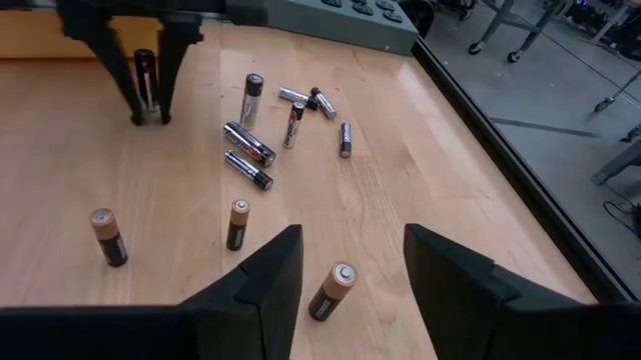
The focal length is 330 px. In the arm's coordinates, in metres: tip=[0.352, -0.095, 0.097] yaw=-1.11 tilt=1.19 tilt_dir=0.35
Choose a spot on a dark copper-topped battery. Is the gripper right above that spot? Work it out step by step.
Dark copper-topped battery: at (331, 290)
Where the gripper would land: (289, 348)
Offset right in the picture ≈ 0.013 m
Offset up in the picture ≈ 0.017 m
Picture right, in the arm's axes = (cos(yaw), sin(yaw)) = (cos(-1.11), sin(-1.11)) = (0.445, -0.896)
Picture up, in the arm's axes = (-sin(yaw), cos(yaw)) = (0.896, 0.445)
Move = offset right * picture right + offset up * picture up = 0.013 * (0.445, -0.896) + 0.017 * (0.896, 0.445) = (0.021, -0.004) m
New position = tip + move = (0.352, -0.095) + (0.021, -0.004) = (0.373, -0.099) m
Distance to move = sqrt(0.021^2 + (-0.004)^2) = 0.021 m
Lined up (within 0.02 m)? 0.021 >= 0.02, so no
